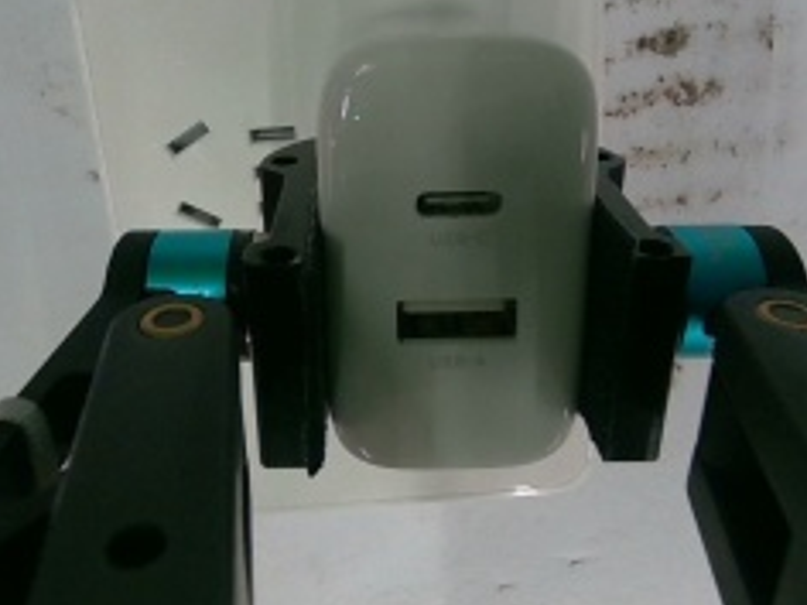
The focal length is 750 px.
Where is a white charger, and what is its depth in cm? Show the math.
Pixel: (456, 124)
Opposite edges: (458, 39), (458, 466)
Size in the image = 466 - 39 = 427 px
Real size ≈ 5.2 cm
Depth = focal length · real size / size in the image = 750 · 5.2 / 427 = 9.1 cm
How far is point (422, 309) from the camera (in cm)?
8.8
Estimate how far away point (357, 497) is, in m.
0.145
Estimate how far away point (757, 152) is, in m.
0.156
